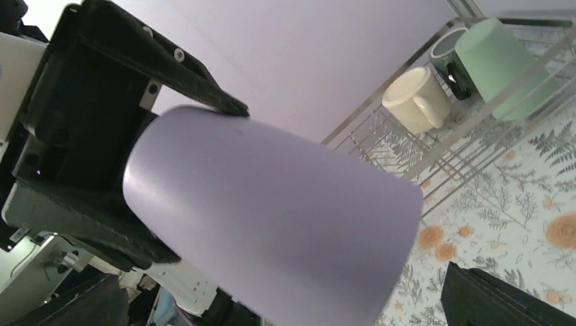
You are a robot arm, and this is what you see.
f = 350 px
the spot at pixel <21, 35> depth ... 0.217 metres
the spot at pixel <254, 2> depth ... 0.737 metres
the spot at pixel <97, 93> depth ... 0.167 metres
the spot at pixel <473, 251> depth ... 0.440 metres
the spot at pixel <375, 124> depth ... 0.846 metres
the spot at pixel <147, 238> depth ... 0.144 metres
